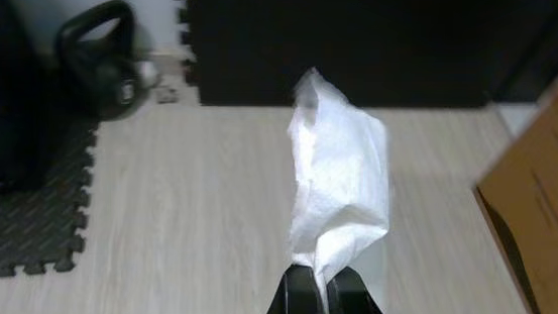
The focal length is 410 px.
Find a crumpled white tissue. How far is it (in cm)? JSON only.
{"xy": [340, 193], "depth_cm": 9.5}
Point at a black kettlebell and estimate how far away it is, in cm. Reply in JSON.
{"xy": [106, 62], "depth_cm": 92.0}
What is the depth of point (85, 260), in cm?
77.5
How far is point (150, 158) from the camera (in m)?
0.91
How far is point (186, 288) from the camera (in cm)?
76.4
